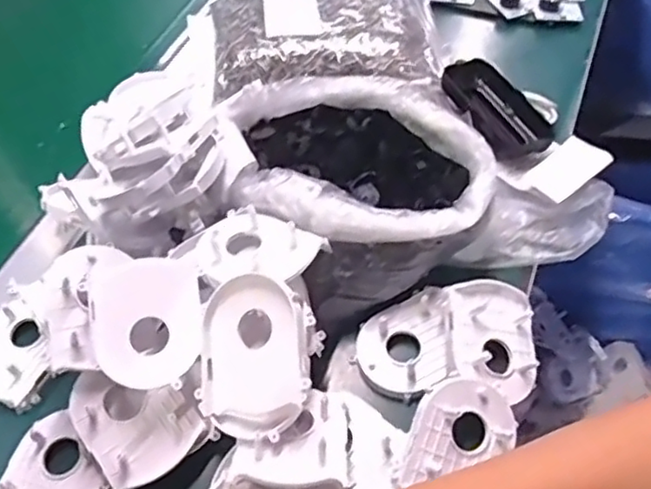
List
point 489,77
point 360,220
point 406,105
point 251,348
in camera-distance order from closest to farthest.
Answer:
point 251,348, point 360,220, point 406,105, point 489,77

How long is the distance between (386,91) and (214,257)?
0.602 ft

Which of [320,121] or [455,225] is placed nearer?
[455,225]

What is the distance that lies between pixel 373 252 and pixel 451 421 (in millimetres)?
119

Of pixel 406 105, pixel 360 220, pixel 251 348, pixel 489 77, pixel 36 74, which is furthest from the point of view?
pixel 36 74

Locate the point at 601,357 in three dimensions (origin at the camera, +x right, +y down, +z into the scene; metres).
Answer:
(0.363, 0.148, 0.835)

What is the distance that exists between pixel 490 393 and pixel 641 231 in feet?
1.328

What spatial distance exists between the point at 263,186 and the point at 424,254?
0.119m

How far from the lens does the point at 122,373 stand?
37.4cm

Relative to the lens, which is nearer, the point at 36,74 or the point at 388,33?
the point at 388,33

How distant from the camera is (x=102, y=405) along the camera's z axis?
1.296 feet

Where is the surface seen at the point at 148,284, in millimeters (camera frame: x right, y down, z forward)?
(-112, 26, 401)

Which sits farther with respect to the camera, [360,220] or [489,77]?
[489,77]

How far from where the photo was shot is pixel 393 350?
440 mm

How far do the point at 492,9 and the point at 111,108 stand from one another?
39.3 centimetres

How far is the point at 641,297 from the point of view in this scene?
0.765m

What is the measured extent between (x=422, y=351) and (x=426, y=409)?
0.186ft

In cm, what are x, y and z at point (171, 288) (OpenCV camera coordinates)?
(-9.7, 2.8, 39.9)

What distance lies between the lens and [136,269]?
40.7 centimetres

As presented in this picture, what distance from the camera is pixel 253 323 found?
1.247ft

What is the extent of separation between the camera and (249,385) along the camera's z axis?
374 millimetres

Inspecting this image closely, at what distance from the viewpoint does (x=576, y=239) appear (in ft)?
1.555

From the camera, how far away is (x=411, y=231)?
42.2 cm
